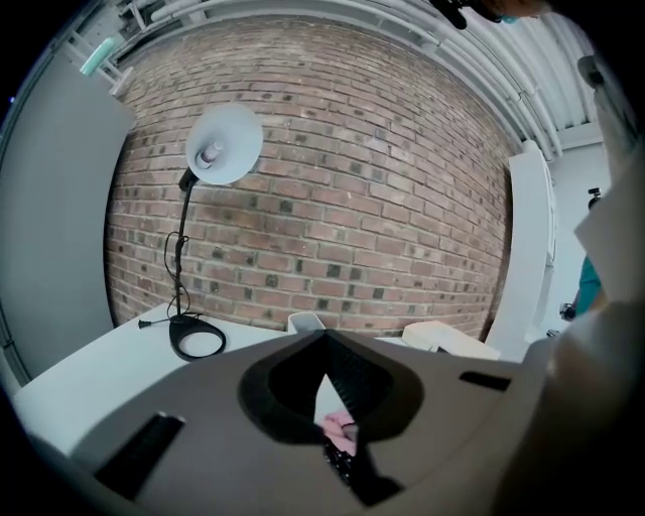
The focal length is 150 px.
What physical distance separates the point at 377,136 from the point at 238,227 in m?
0.569

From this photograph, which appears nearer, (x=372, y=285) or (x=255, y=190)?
(x=255, y=190)

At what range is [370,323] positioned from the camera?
523 mm

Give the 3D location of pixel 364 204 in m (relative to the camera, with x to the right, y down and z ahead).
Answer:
(0.133, -0.171, 0.469)

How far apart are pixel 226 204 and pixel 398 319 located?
0.738 metres

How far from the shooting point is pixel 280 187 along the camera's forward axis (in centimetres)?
42.6

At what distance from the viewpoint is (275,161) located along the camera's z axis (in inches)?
16.26

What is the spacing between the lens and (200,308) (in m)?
0.424

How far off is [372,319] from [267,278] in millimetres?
397

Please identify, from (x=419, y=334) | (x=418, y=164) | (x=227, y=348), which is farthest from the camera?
(x=418, y=164)

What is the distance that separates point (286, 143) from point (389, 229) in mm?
441

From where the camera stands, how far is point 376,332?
532 millimetres

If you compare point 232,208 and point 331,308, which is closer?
point 232,208

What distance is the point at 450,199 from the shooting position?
0.521 m

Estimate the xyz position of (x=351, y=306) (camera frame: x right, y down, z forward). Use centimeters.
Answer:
(9.6, 17.3, 50.4)

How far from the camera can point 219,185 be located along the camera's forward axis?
0.395m

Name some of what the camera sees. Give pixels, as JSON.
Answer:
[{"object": "pink cloth", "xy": [340, 428]}]

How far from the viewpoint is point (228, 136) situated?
218 mm
